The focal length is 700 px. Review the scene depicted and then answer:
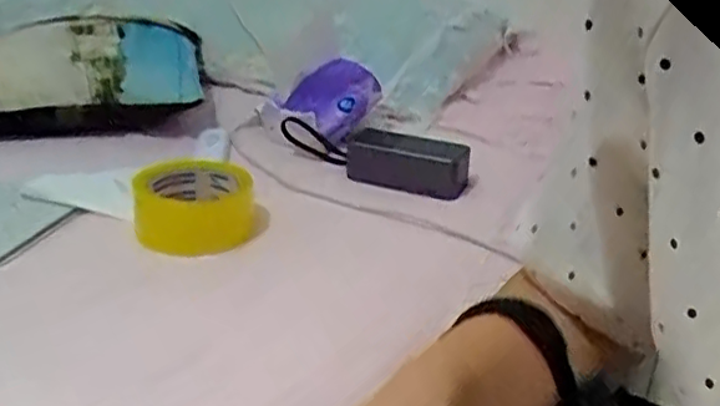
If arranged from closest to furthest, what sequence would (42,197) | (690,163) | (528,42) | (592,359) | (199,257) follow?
(690,163) < (592,359) < (199,257) < (42,197) < (528,42)

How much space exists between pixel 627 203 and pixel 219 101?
28.99 inches

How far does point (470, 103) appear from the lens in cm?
97.6

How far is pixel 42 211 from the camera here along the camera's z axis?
69.2 cm

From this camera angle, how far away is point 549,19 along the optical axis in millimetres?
1120

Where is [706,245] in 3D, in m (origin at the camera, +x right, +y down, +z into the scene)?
(0.120, 0.015, 0.244)

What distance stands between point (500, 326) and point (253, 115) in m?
0.701

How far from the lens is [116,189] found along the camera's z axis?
2.598 ft

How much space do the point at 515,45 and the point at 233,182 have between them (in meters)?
0.656

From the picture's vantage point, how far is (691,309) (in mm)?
258

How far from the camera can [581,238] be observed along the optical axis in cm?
32.7

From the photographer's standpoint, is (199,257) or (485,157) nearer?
(199,257)

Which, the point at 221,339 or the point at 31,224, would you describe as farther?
the point at 31,224

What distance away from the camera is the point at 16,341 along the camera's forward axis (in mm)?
707

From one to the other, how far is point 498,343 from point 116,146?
2.108 feet

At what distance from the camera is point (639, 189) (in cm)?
28.5

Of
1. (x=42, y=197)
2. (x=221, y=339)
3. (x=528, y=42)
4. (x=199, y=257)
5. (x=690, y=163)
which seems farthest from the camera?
(x=528, y=42)

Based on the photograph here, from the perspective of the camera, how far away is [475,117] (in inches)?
36.64

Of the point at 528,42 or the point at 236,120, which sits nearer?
the point at 236,120

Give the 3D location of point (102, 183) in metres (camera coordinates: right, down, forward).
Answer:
(-0.280, -0.021, 0.767)

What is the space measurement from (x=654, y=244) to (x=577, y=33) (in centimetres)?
91.3

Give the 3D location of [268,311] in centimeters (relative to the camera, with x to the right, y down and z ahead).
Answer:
(-7.0, 8.3, 53.9)

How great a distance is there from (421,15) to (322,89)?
0.271 meters
